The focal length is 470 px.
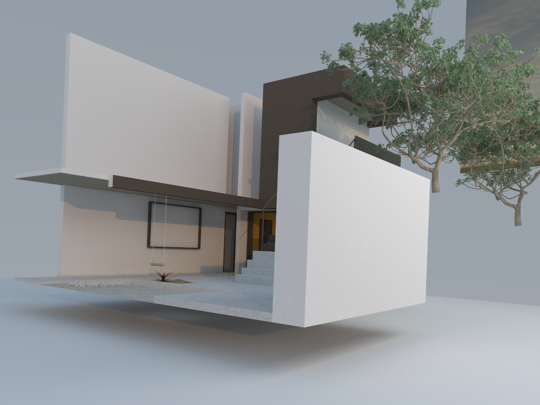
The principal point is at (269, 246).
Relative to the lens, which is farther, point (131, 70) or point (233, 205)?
point (233, 205)

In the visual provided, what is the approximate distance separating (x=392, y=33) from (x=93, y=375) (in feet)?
25.1

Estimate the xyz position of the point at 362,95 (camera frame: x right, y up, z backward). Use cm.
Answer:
(208, 342, -1052)

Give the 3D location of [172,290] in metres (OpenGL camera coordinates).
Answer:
(-1.97, -0.88, -9.39)

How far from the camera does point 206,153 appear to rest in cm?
1471

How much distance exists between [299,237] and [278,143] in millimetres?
8470

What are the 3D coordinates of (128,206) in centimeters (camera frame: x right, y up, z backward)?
(-380, 106, -1248)

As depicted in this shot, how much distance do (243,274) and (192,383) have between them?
5.49 meters

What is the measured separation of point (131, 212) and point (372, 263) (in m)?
7.76

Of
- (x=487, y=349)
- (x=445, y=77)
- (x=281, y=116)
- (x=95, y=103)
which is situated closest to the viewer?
(x=487, y=349)

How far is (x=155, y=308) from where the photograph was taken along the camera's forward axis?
37.1 feet

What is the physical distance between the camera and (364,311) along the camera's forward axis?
6.85 m

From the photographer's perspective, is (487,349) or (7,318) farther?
(7,318)

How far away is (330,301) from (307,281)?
2.07ft

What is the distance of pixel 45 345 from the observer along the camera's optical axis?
6891 millimetres

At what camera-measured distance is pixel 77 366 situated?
584 cm

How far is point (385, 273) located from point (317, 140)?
275 centimetres

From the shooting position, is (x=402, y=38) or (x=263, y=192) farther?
(x=263, y=192)

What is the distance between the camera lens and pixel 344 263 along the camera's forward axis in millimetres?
6308

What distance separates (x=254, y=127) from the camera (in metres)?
15.3

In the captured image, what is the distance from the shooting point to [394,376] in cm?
594

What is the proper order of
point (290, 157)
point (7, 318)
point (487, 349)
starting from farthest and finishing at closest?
1. point (7, 318)
2. point (487, 349)
3. point (290, 157)

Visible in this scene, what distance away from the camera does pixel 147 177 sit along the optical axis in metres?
13.0
